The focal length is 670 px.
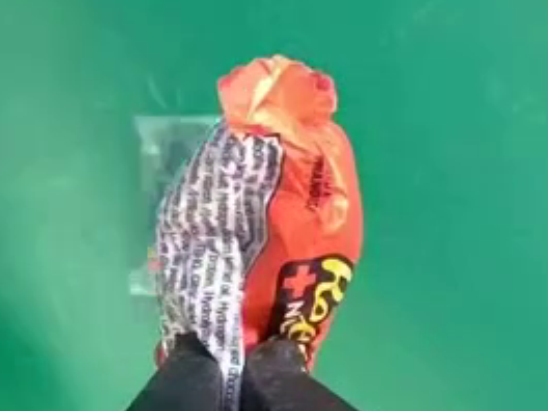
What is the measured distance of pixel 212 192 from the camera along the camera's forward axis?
0.11 m

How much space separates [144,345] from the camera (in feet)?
0.85

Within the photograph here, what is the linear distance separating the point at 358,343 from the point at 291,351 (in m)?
0.17

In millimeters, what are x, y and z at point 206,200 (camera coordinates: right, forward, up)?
(-12, 114, 1)

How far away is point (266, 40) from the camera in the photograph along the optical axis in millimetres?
258

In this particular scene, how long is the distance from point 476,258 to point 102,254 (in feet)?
0.47

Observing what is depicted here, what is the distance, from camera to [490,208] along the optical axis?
0.868 ft

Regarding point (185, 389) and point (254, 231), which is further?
point (254, 231)

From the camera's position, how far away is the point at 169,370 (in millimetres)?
90

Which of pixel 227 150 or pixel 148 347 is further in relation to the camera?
pixel 148 347

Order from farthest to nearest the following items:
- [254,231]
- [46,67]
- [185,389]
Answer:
[46,67] > [254,231] > [185,389]

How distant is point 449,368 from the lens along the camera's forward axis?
267 millimetres

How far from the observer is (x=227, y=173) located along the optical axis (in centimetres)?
11.5

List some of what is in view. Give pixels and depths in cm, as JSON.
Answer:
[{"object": "orange wrapper", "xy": [268, 227], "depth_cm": 11.4}]

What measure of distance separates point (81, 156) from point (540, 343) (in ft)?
0.62

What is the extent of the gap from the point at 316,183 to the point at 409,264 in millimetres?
155

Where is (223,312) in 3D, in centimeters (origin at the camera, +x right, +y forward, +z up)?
(-0.8, 10.4, -1.7)

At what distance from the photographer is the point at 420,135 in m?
0.26
